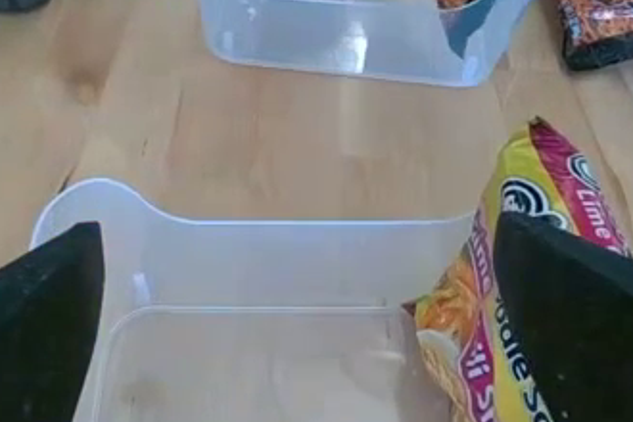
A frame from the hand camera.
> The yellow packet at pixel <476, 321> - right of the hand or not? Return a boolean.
True
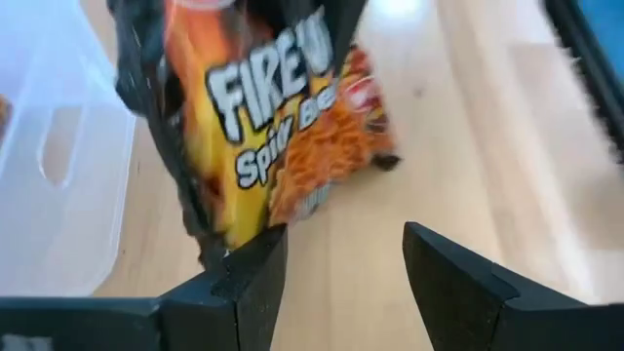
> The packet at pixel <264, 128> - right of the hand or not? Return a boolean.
False
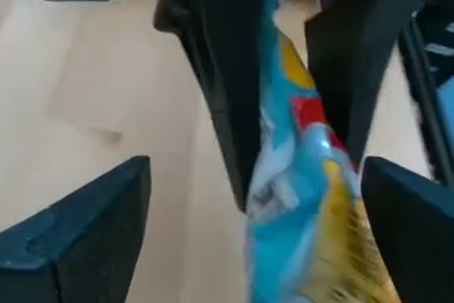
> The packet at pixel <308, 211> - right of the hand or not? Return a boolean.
True
